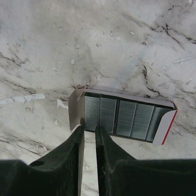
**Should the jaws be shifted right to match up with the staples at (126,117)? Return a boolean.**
true

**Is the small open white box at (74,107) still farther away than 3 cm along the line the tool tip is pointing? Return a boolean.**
false

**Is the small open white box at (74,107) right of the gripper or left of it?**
left

